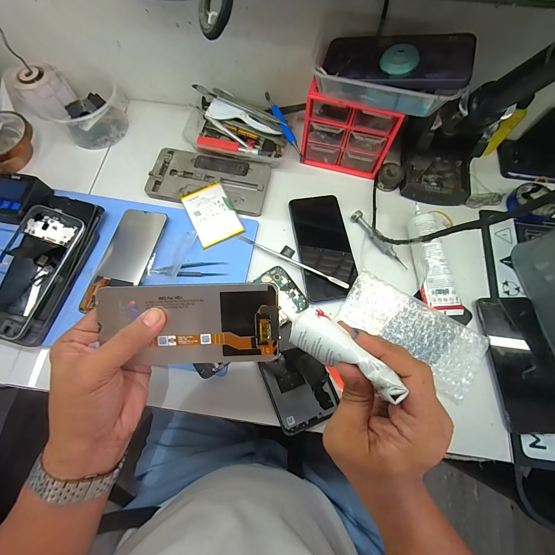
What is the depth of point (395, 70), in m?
0.318
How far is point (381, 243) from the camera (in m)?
0.405
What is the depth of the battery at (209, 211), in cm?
41.7
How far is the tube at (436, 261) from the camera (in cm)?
39.3
